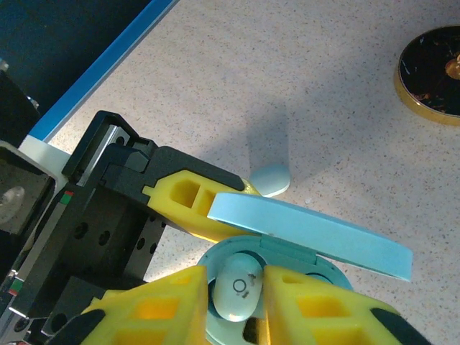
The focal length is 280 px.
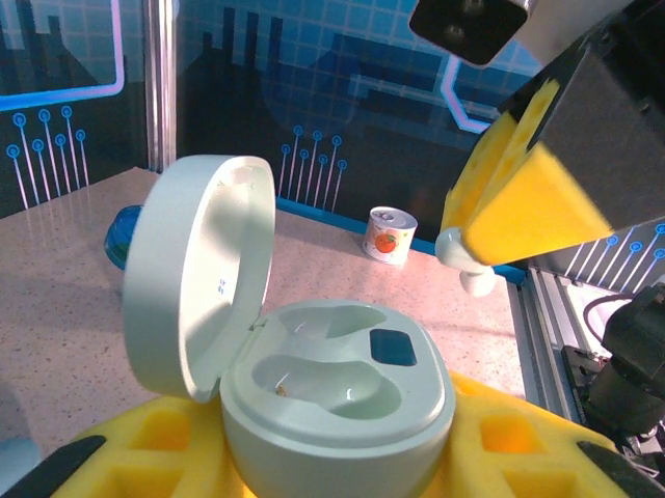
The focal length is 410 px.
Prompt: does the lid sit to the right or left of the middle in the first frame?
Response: Right

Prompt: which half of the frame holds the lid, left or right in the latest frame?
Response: Left

